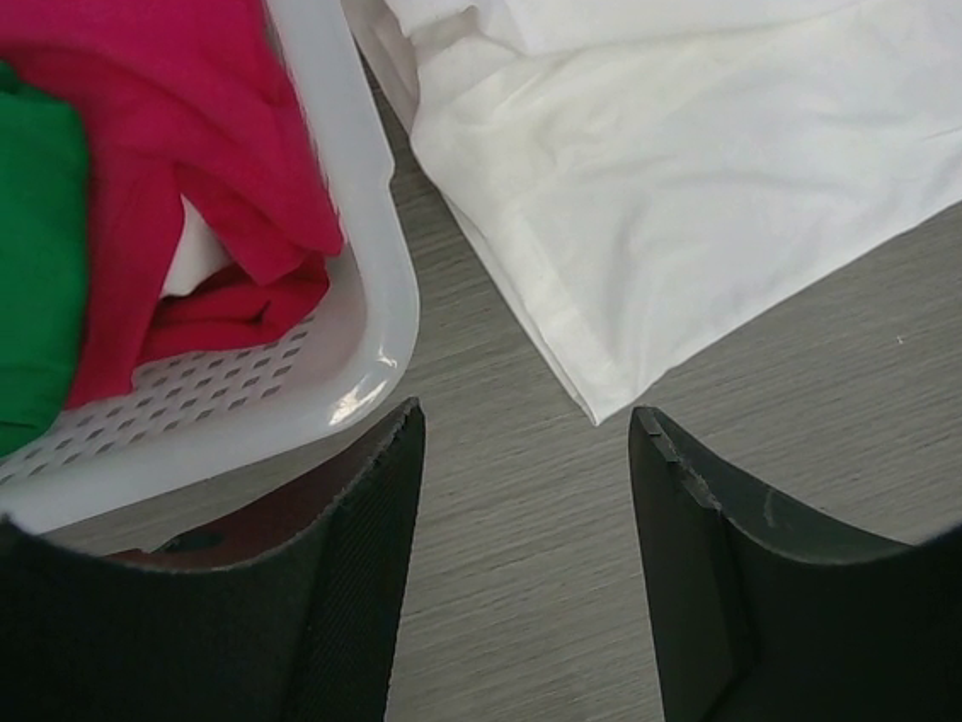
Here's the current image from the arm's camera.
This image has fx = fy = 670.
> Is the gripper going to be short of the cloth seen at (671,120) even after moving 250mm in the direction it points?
No
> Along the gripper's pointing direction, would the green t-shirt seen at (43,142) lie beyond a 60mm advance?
Yes
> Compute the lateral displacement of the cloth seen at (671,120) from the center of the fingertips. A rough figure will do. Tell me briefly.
Estimate: 57mm right.
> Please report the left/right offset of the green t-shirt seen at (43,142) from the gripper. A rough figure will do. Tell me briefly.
130mm left, more or less.
